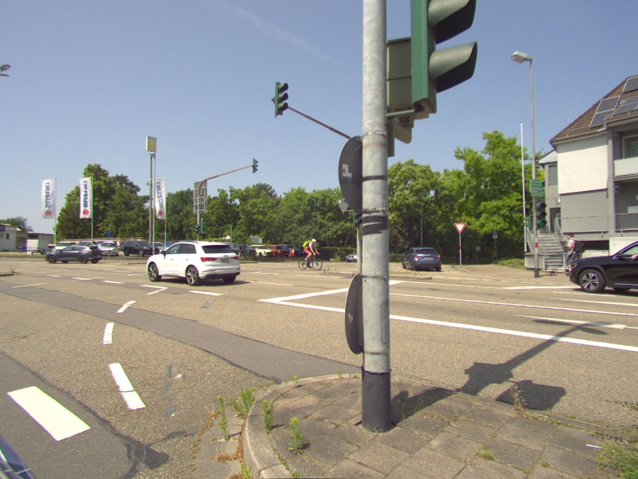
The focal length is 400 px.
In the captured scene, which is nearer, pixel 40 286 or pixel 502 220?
pixel 40 286

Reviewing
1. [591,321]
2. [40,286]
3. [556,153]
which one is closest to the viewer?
[591,321]

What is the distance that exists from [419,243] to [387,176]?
66.7 m

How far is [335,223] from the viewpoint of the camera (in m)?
49.2

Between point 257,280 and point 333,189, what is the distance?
120 feet

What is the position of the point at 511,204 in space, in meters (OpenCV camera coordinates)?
(14.76, -2.57, 30.97)

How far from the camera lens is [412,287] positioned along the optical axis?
44.0ft

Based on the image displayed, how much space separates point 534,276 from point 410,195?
42.7 metres

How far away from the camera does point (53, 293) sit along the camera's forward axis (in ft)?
40.0

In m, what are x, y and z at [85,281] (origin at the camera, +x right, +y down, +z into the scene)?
(-9.86, 1.71, 16.46)

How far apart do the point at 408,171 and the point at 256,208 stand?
30.8m

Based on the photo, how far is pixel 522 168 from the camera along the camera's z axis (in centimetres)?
3363

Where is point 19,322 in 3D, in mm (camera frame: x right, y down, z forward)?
(-5777, 1550, 7494)

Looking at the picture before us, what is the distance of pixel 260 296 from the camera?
11.1 m

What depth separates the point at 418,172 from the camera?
2462 inches

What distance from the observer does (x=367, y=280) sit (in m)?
16.2

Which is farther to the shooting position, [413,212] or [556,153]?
[413,212]

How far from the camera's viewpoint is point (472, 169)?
36297mm

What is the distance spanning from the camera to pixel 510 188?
33.2 metres

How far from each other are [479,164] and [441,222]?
36869 mm

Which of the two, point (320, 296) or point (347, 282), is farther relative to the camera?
point (347, 282)

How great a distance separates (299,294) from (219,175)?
18.8m

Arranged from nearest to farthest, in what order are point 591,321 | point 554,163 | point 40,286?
1. point 591,321
2. point 40,286
3. point 554,163
